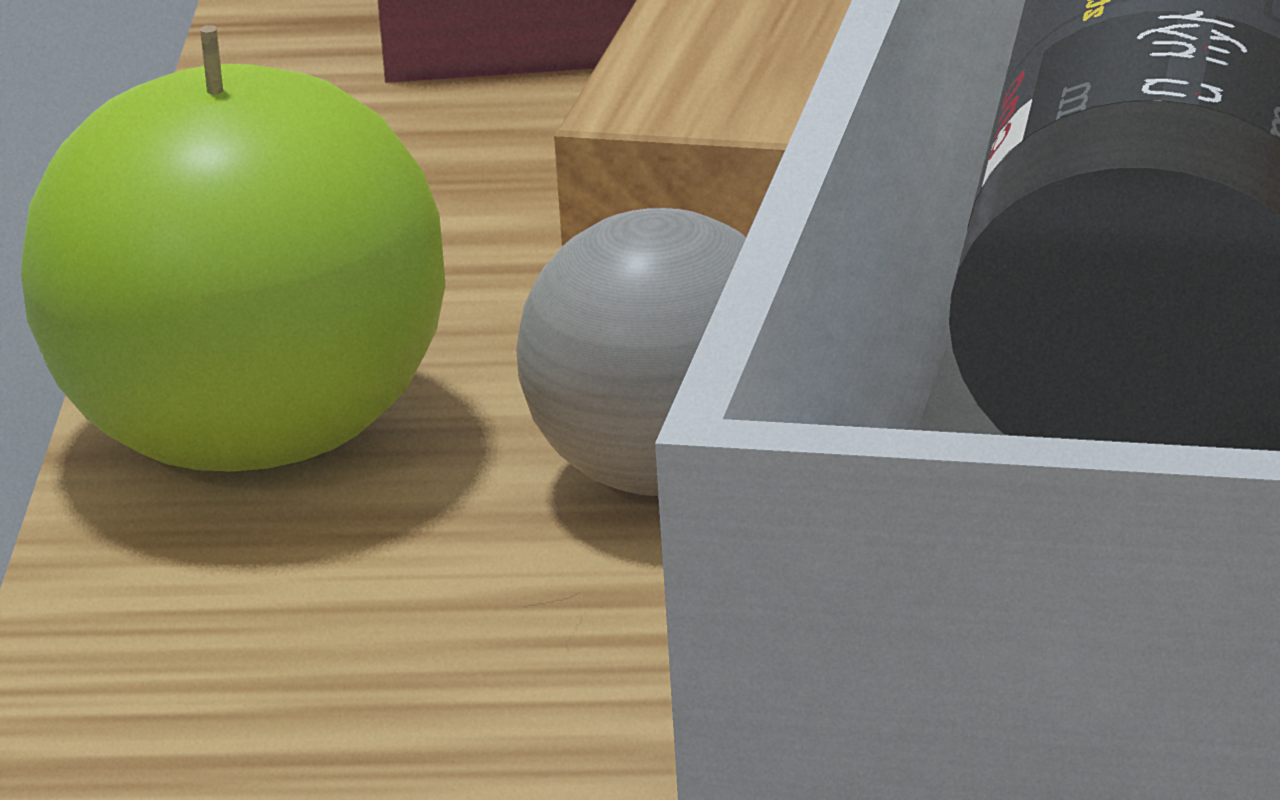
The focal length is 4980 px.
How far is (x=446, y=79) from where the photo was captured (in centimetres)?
88.3

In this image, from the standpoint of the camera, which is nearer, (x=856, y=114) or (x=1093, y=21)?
(x=1093, y=21)

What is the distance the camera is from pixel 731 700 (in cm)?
62.3

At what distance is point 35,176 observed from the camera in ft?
2.82

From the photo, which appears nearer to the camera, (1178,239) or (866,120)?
(1178,239)

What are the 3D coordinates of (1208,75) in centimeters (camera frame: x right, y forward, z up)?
(7.1, 62.1, 4.1)

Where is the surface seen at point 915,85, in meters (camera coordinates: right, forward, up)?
(0.041, 0.736, 0.047)

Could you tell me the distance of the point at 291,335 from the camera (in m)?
0.73

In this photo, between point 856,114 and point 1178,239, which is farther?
point 856,114

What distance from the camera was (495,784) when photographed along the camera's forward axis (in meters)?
0.68

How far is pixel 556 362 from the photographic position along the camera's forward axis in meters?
0.73

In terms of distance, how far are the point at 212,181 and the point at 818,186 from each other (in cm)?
10.6

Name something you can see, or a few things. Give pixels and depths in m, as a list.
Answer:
- ball (620, 336): 0.722 m

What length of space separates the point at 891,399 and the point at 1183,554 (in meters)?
0.14

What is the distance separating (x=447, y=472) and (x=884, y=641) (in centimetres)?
15.7

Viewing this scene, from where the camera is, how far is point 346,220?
0.73 m

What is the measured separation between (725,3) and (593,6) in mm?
46

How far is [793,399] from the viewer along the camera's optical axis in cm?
65.6
